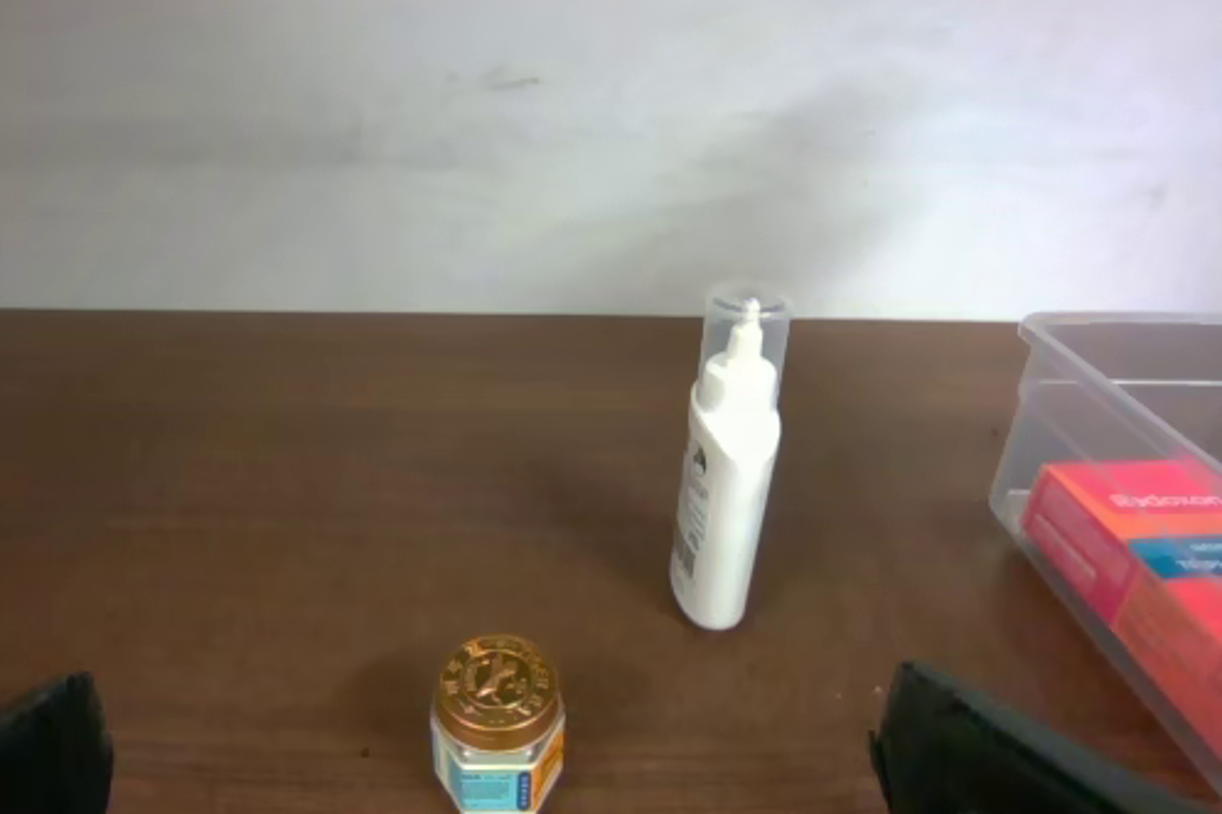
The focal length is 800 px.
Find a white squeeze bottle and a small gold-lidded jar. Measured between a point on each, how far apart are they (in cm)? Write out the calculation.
White squeeze bottle: at (731, 485), depth ≈ 30.1 cm
Small gold-lidded jar: at (500, 719), depth ≈ 24.8 cm
Offset across the image ≈ 11.1 cm
Depth offset = 30.1 − 24.8 = 5.3 cm
Distance = √(offset across the image² + depth offset²) = √(11.1² + 5.3²) = 12.3 cm
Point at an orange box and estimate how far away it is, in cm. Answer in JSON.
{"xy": [1176, 586], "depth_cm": 29.9}
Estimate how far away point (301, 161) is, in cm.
59.0
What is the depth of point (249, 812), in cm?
27.1
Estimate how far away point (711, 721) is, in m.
0.302
